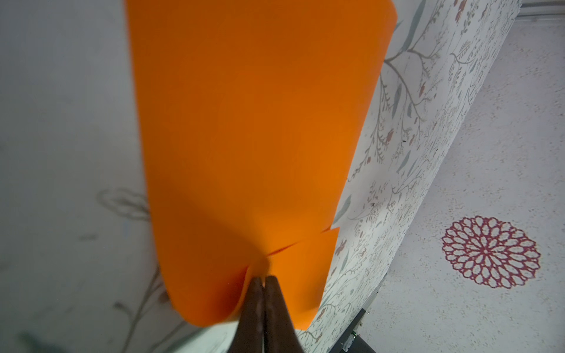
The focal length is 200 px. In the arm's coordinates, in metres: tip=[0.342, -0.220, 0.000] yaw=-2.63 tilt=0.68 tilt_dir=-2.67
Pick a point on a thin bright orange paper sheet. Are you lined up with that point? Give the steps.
Thin bright orange paper sheet: at (271, 63)
Spot straight below the gripper: (258, 281)
Gap right in the picture ~ 0.007 m
Gap up in the picture ~ 0.089 m
Picture right, in the arm's axes = (cos(yaw), sin(yaw)) = (cos(-2.63), sin(-2.63)) = (-0.872, -0.490)
Picture up, in the arm's axes = (-sin(yaw), cos(yaw)) = (0.490, -0.872)
Move = gap right * picture right + gap up * picture up = 0.007 * (-0.872, -0.490) + 0.089 * (0.490, -0.872) = (0.038, -0.081) m
Target = tip + move = (0.342, -0.220) + (0.038, -0.081) = (0.380, -0.301) m
Length of the move = sqrt(0.038**2 + (-0.081)**2) = 0.089 m
Lined up (within 0.02 m)? 0.089 >= 0.02, so no
